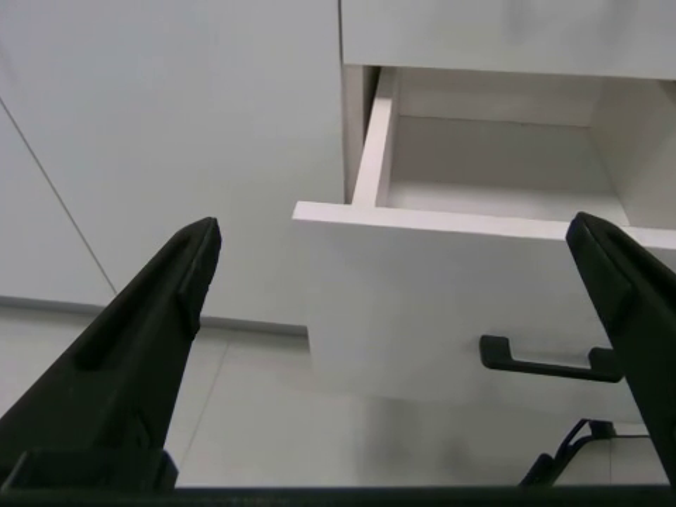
(1) Tell me which of the point at [489, 469] and the point at [349, 157] is more distant from the lens.
Solution: The point at [489, 469]
(2) Give me the range from the camera to the point at [68, 252].
Solution: Approximately 71.6 cm
(3) How far from the point at [68, 252] is the point at [489, 469]?
Solution: Approximately 71.6 cm
(4) What distance is the point at [517, 382] from the camera at?
Solution: Approximately 37.7 cm
(5) What's the distance to the point at [321, 164] from the camera position?
Solution: Approximately 52.8 cm
